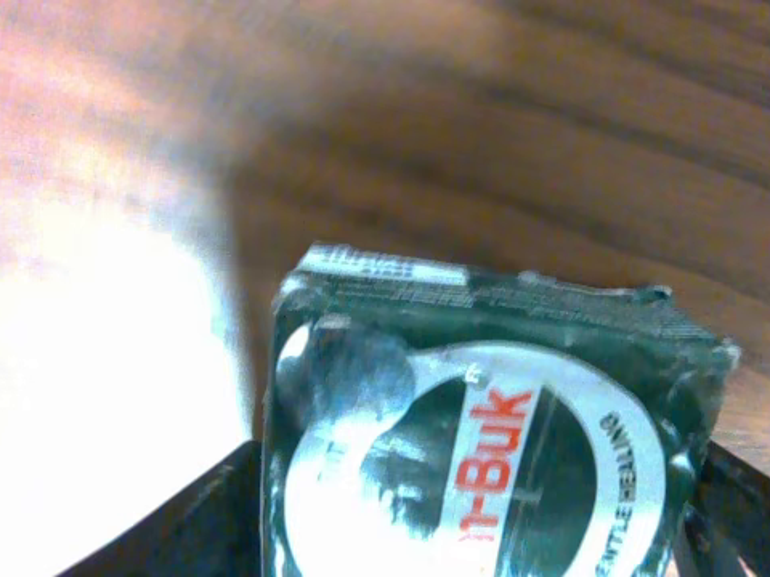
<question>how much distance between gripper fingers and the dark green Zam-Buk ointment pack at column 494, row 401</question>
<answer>1.2 in in a straight line.</answer>
